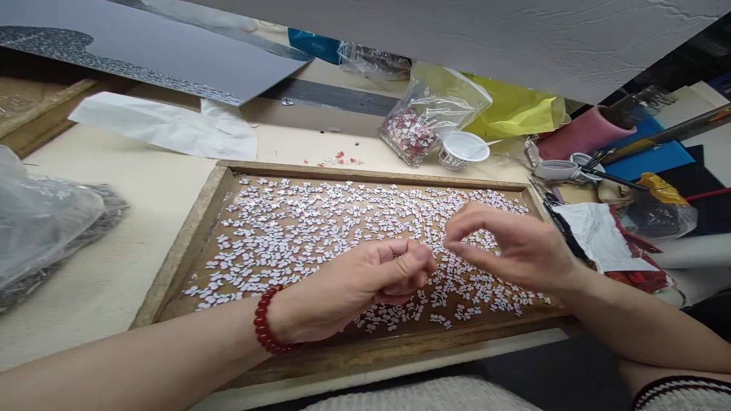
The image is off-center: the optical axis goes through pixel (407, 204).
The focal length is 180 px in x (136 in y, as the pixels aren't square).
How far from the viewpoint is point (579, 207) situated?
1.073 ft

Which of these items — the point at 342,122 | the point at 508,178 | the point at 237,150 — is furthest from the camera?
the point at 508,178

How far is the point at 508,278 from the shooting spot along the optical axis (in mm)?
133

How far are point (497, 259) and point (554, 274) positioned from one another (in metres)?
0.039

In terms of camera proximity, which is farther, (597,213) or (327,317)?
(597,213)

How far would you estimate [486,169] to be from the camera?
1.199 feet

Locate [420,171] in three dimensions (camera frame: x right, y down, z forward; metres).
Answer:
(0.022, -0.076, 0.312)

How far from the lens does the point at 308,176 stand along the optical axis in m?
0.247

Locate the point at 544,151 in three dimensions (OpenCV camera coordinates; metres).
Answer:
(0.326, -0.167, 0.428)

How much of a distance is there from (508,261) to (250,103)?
0.463 m

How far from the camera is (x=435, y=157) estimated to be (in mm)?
348

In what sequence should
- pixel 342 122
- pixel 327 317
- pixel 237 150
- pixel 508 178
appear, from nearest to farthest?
1. pixel 327 317
2. pixel 237 150
3. pixel 342 122
4. pixel 508 178

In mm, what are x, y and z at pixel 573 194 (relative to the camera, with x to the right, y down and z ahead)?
(348, -27, 377)

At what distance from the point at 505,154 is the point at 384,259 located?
39.6 cm

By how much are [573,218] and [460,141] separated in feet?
0.867

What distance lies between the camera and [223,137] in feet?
0.805

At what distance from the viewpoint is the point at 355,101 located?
36.0 cm

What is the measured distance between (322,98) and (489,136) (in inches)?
13.53

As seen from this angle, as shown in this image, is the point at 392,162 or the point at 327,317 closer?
the point at 327,317

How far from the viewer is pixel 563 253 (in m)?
0.125

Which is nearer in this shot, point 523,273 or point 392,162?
point 523,273

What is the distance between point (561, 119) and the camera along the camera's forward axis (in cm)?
34.0

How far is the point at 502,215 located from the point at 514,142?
394 mm
